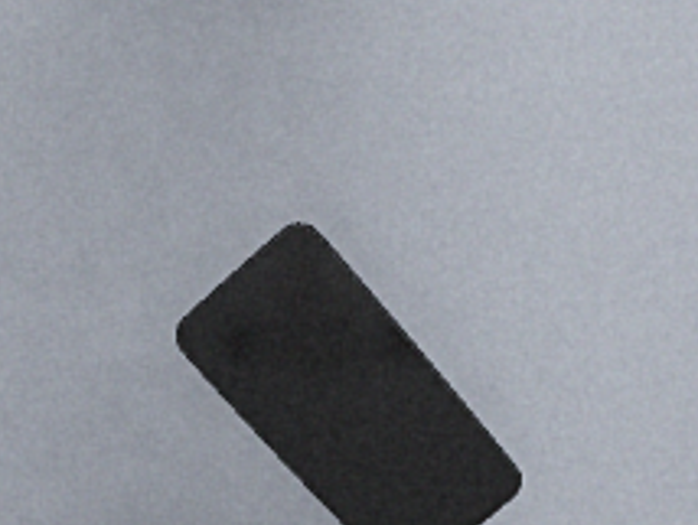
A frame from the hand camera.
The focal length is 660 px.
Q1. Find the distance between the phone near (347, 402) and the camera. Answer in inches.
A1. 10.3 in from the camera.

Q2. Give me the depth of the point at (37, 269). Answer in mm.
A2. 259 mm from the camera.

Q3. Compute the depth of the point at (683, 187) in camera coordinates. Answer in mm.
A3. Roughly 275 mm from the viewpoint.

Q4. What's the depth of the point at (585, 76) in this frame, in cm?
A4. 27.0 cm from the camera.

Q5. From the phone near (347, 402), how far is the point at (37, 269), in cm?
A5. They're about 14.2 cm apart.

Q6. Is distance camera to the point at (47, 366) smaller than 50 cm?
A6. Yes

